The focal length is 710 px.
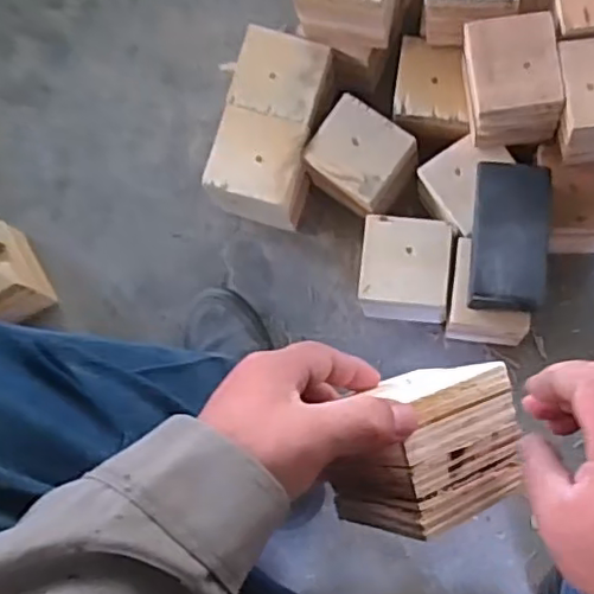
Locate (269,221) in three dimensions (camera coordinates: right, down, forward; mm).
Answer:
(-25, -80, 852)

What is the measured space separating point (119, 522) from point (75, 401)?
0.140 m

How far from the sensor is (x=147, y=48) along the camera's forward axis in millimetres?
993

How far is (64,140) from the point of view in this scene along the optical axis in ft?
3.206

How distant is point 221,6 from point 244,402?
2.399 ft

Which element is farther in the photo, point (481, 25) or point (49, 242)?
point (49, 242)

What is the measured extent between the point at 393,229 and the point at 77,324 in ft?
1.272

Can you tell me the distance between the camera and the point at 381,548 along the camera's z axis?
0.754 meters

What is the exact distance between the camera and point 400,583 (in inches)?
29.40

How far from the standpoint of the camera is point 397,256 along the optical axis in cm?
76.1

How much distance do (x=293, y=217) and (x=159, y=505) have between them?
0.576 metres

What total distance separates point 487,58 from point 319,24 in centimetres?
18.4

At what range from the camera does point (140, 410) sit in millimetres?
520

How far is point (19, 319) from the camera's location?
867mm

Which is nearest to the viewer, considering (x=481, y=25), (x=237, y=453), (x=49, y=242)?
(x=237, y=453)

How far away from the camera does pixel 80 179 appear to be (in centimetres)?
96.3

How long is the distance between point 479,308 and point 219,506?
467mm

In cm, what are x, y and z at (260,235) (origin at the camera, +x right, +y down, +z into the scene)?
(-3.7, -6.6, 88.5)

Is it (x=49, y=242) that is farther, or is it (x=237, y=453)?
(x=49, y=242)

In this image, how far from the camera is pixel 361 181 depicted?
79.3 cm

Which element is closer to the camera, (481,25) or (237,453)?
(237,453)

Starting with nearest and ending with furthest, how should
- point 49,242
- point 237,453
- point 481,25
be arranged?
point 237,453, point 481,25, point 49,242

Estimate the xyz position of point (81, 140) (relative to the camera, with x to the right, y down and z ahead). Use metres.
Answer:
(-0.250, -0.178, 0.975)
